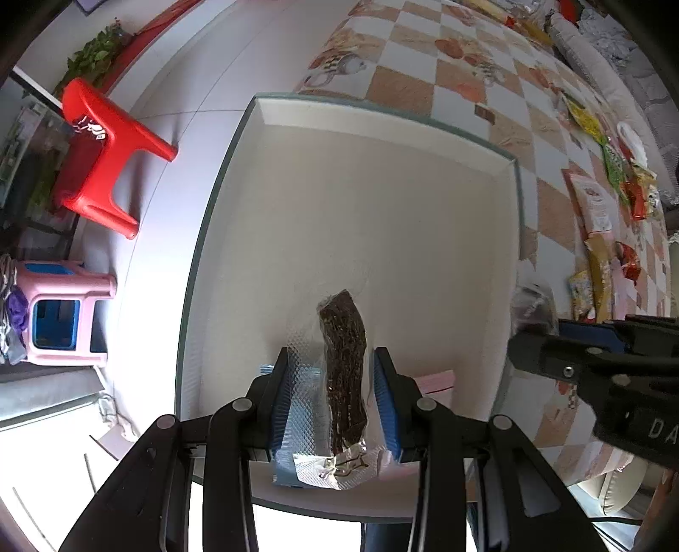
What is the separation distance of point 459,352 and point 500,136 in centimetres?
21.3

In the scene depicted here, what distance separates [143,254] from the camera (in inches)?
29.62

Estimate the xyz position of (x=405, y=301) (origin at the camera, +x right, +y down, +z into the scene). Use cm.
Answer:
(4.8, 0.8, 17.2)

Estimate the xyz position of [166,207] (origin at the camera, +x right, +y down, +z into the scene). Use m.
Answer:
(-0.598, -0.292, 0.766)

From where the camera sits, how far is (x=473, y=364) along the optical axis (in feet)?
0.552

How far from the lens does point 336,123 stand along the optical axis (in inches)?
6.87

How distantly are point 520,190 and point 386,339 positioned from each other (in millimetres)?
152

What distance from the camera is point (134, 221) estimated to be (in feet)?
2.432

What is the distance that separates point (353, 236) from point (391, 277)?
38 mm

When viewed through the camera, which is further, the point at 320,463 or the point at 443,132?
the point at 443,132

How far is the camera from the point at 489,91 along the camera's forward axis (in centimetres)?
19.6

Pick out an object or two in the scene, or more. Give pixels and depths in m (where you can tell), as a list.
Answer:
- pink stool (59, 314)
- red stool (102, 157)
- pink packet (437, 380): 0.157 m
- white tray (382, 204): 0.178 m

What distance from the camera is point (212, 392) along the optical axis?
16.7 cm

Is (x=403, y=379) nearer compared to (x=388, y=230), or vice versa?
(x=403, y=379)

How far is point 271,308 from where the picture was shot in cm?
17.2

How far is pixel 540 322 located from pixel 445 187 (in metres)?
0.126

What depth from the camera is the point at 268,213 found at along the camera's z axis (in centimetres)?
17.7
